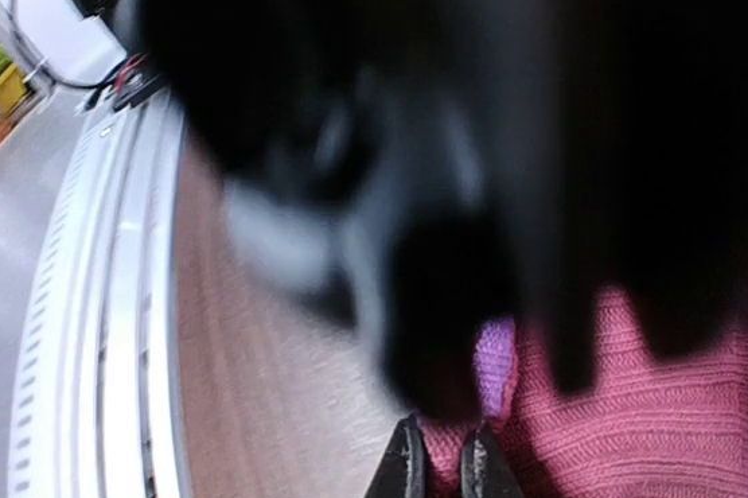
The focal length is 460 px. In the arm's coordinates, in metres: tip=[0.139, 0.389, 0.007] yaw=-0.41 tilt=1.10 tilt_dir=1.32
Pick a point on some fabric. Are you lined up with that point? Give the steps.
Fabric: pixel (743, 428)
Where the gripper would land if lowered vertically: (441, 433)
Gap right in the picture: about 0.067 m
Gap up in the picture: about -0.010 m
Picture right, in the arm's axes = (cos(yaw), sin(yaw)) = (cos(-0.41), sin(-0.41)) = (0.917, -0.399)
Picture up, in the arm's axes = (-sin(yaw), cos(yaw)) = (0.399, 0.917)
Move = gap right * picture right + gap up * picture up = 0.067 * (0.917, -0.399) + (-0.010) * (0.399, 0.917) = (0.057, -0.036) m
Goal = tip + move = (0.139, 0.389) + (0.057, -0.036) = (0.196, 0.353) m
Distance to move = sqrt(0.057^2 + (-0.036)^2) = 0.067 m
Lined up (within 0.02 m)? 0.067 >= 0.02, so no
